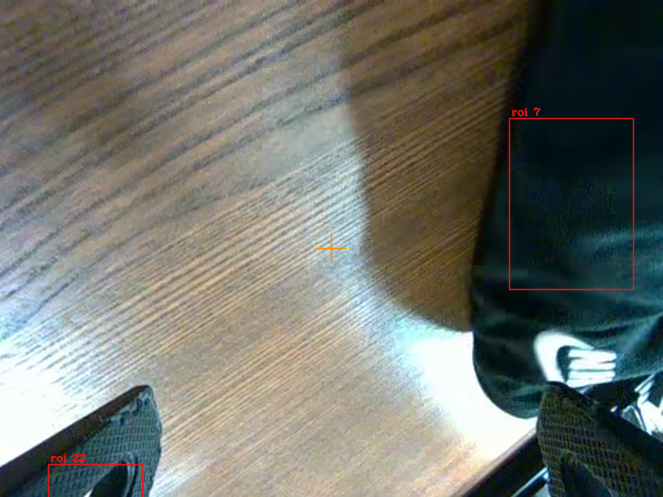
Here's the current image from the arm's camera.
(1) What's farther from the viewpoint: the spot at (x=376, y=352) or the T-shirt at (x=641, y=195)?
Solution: the spot at (x=376, y=352)
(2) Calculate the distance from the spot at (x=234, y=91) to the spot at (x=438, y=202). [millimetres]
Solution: about 82 millimetres
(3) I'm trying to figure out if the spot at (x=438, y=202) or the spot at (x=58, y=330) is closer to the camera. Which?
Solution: the spot at (x=58, y=330)
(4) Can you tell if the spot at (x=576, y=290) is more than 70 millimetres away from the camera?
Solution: yes
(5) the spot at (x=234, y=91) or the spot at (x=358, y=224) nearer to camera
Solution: the spot at (x=234, y=91)
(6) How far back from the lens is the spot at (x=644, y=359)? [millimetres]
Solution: about 183 millimetres
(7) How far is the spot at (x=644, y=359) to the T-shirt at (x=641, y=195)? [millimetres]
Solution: about 86 millimetres
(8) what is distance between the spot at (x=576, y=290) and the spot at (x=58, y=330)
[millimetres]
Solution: about 166 millimetres
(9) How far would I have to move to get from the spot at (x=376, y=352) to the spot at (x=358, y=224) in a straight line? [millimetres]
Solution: about 65 millimetres
